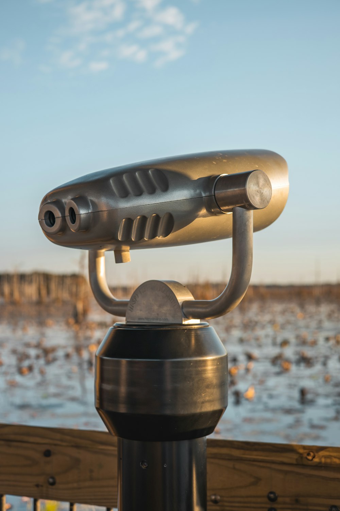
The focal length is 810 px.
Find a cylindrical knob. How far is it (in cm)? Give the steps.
Location: (243, 190)
Edges: (214, 193), (271, 188)
Span in pixels = sqrt((271 - 214)**2 + (193 - 188)**2) = 57 px
Real span ~ 9.6 cm
Depth = focal length * real span / span in pixels = 810 * 9.6 / 57 = 136.4 cm
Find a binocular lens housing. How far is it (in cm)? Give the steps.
Location: (165, 200)
Edges: (40, 222), (287, 180)
Span in pixels = sqrt((287 - 40)**2 + (222 - 180)**2) = 251 px
Real span ~ 42.9 cm
Depth = focal length * real span / span in pixels = 810 * 42.9 / 251 = 138.4 cm
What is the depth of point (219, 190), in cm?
137.1
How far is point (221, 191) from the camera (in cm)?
136.6
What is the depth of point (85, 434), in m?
1.83
